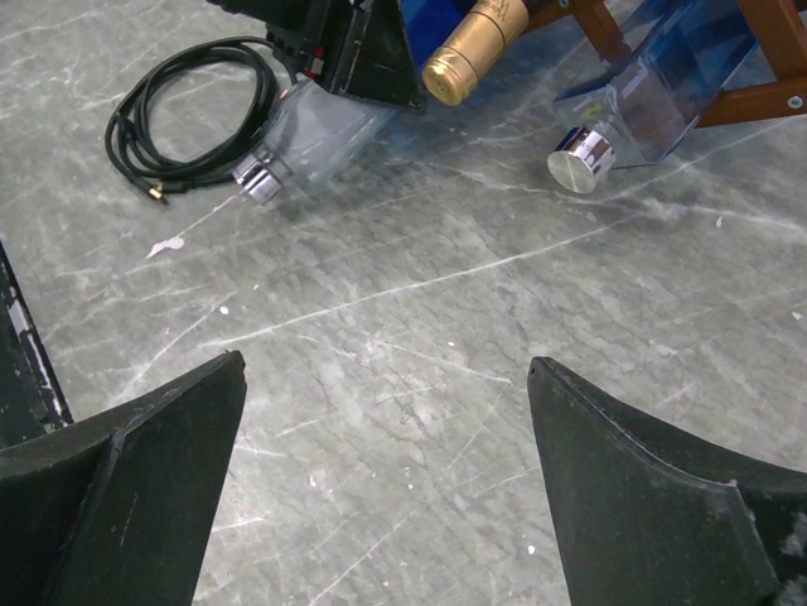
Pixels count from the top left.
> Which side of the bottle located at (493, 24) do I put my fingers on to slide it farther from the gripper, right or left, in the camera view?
left
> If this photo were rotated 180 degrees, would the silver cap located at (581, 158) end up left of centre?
yes
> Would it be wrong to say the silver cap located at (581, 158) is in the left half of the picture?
yes
